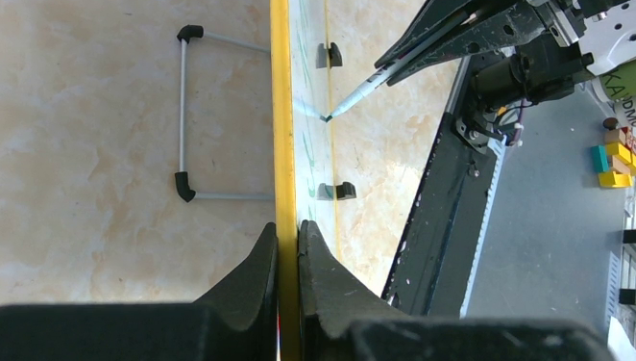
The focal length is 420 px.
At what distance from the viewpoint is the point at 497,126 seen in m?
0.633

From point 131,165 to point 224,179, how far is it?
8.0 cm

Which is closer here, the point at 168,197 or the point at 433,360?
the point at 433,360

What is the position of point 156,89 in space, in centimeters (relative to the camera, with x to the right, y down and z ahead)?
(-13.8, -7.7, 34.3)

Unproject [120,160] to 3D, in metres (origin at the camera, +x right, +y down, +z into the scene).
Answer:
(-0.156, -0.016, 0.317)

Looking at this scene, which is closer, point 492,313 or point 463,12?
point 463,12

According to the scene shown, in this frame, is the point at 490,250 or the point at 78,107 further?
the point at 490,250

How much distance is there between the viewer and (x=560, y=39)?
231 mm

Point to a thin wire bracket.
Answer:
[183,116]

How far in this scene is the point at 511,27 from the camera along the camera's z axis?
231mm

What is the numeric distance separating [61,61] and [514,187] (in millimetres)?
602

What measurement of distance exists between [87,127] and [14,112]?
4.8 centimetres

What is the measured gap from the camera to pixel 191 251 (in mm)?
338

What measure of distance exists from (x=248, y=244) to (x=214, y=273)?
0.040 m

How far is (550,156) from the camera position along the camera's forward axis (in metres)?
0.720

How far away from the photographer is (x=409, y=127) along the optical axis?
52.9 cm

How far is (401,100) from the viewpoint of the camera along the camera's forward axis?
1.730ft

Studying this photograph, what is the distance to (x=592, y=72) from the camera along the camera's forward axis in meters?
0.493
